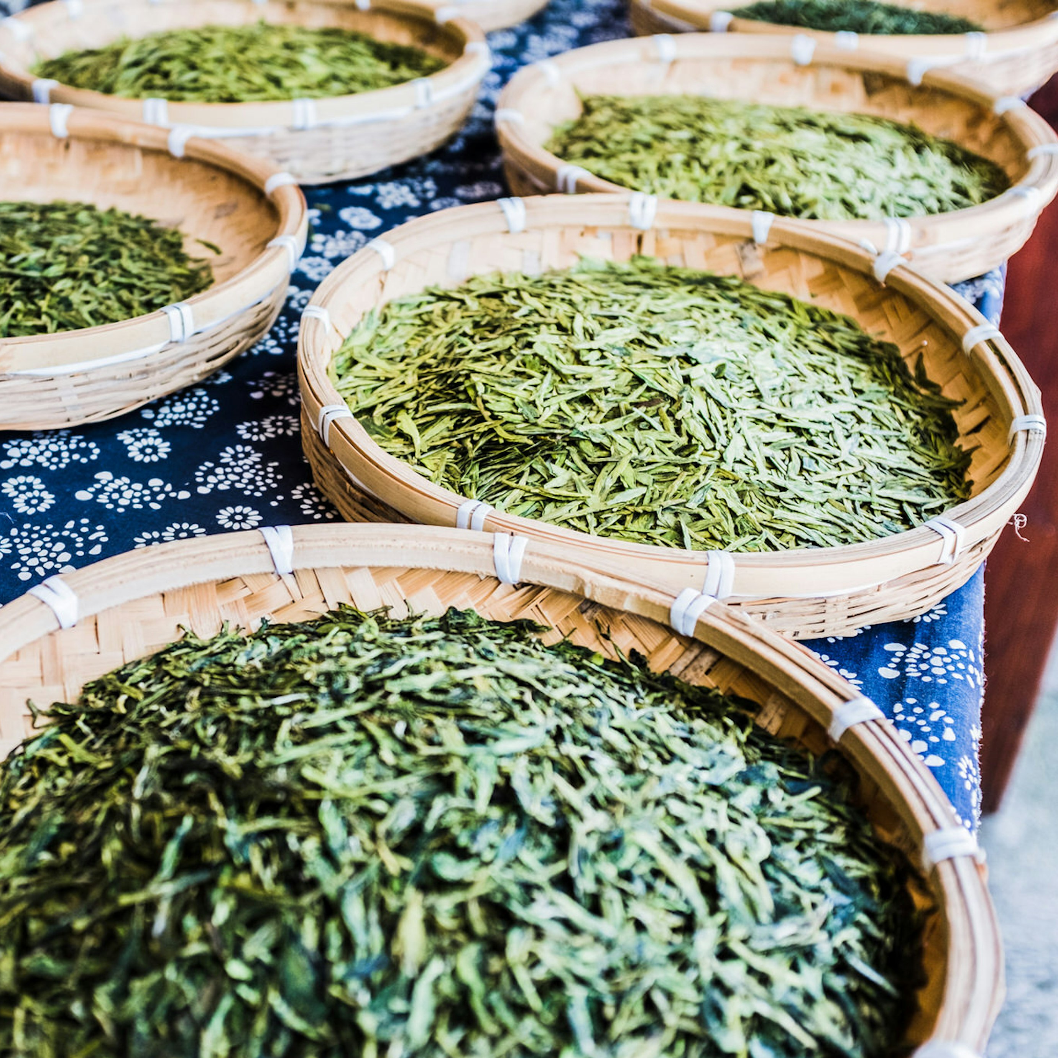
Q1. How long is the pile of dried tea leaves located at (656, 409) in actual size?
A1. The physical length of the pile of dried tea leaves located at (656, 409) comes to roughly 0.300 metres.

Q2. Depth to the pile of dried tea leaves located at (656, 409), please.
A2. In camera coordinates, the pile of dried tea leaves located at (656, 409) has a depth of 0.666 metres.

